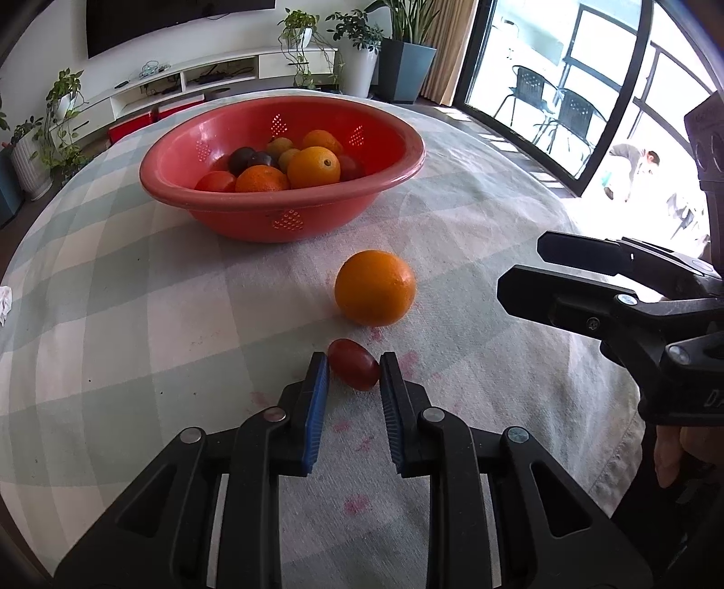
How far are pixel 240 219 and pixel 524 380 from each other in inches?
7.19

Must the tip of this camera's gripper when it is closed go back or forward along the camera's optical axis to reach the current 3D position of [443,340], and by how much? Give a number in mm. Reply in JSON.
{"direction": "forward", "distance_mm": 20}

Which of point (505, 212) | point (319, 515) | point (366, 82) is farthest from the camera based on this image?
point (366, 82)

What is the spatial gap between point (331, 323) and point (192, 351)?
78mm

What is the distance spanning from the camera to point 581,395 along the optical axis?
0.130 meters

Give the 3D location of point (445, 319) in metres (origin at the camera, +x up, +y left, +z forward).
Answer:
(-0.017, -0.054, 0.158)

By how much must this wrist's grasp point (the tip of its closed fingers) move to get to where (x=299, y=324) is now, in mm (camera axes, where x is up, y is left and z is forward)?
(17, 29, 16)

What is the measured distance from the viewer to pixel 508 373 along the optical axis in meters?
0.140

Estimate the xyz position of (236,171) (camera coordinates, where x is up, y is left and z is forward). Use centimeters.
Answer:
(10.1, 10.0, 20.9)

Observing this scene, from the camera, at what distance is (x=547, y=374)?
14.0 cm

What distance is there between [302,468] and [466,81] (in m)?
2.920

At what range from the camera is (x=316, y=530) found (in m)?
0.087

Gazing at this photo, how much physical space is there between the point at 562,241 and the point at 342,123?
0.675ft

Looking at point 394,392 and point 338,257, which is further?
point 338,257

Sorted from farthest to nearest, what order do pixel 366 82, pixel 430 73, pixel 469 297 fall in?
pixel 430 73 > pixel 366 82 > pixel 469 297

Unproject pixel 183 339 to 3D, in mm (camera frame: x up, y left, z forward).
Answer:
(-27, 93, 131)

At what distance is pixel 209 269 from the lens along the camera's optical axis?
0.160 m

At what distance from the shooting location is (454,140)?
33.6 cm

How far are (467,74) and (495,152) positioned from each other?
8.210 ft

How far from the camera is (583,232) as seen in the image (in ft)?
0.807

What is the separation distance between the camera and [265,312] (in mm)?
148

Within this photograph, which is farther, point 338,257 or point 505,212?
point 505,212

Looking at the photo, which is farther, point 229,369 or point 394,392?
point 229,369

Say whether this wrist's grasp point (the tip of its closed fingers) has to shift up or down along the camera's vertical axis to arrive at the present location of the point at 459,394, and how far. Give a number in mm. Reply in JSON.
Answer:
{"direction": "down", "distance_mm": 20}

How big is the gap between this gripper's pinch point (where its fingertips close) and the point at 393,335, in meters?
0.030

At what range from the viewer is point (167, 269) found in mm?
156

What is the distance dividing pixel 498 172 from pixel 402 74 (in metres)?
2.026
